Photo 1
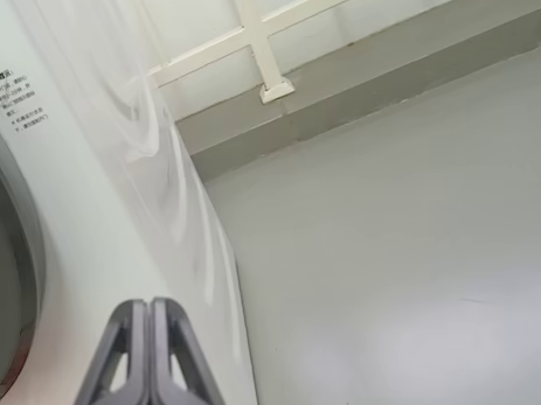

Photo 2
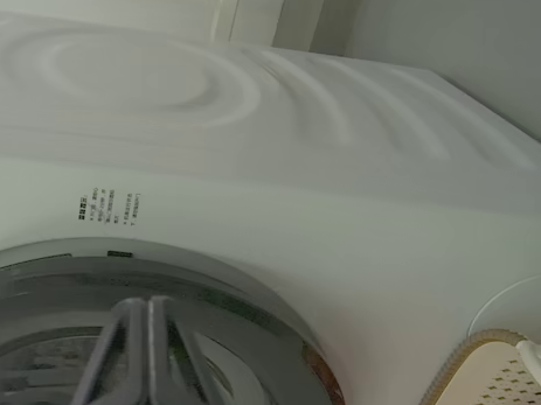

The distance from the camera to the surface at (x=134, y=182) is 38.7 cm.
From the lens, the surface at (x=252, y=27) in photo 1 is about 119.8 cm away.
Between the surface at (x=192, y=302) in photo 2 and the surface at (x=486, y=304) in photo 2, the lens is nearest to the surface at (x=192, y=302) in photo 2.
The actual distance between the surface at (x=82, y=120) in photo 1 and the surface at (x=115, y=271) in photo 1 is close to 13.6 cm.
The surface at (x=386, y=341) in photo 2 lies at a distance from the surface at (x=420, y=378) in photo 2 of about 5.6 cm.
